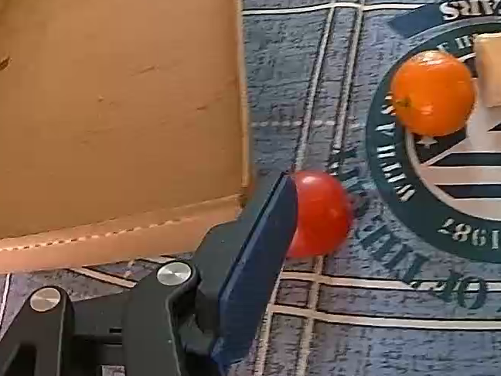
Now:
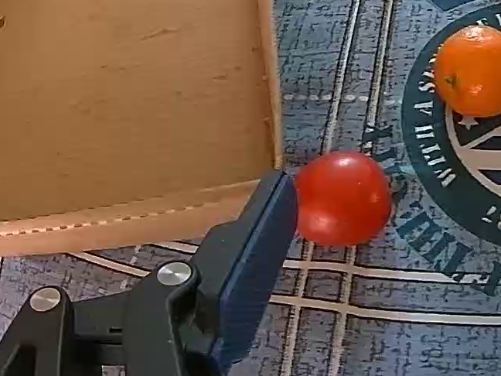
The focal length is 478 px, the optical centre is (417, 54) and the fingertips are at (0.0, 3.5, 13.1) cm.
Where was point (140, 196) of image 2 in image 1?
[130, 212]
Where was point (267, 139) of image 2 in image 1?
[240, 162]
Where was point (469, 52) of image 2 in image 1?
[421, 76]
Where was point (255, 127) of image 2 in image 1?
[232, 151]
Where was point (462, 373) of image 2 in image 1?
[419, 373]
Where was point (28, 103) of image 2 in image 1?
[31, 135]
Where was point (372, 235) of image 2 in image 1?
[335, 247]
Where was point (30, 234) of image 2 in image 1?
[34, 248]
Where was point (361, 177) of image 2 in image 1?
[323, 194]
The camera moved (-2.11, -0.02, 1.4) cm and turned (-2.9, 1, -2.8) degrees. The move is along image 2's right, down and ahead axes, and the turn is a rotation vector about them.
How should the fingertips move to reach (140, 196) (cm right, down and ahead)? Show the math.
Match in image 1: (130, 212)
Lens distortion: too large to triangulate
Estimated depth ~ 15.8 cm
Right of the camera ~ -10.8 cm
Down from the camera ~ 5.6 cm
Offset = (right, down, depth) - fingertips = (-10.8, 5.6, 15.8) - (0.0, 3.5, 13.1) = (-10.8, 2.1, 2.7) cm
Between the fingers? no
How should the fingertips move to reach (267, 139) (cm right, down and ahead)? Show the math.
Match in image 1: (240, 162)
Lens distortion: too large to triangulate
Estimated depth ~ 17.6 cm
Right of the camera ~ -5.8 cm
Down from the camera ~ 3.3 cm
Offset = (right, down, depth) - fingertips = (-5.8, 3.3, 17.6) - (0.0, 3.5, 13.1) = (-5.8, -0.2, 4.5) cm
Between the fingers? no
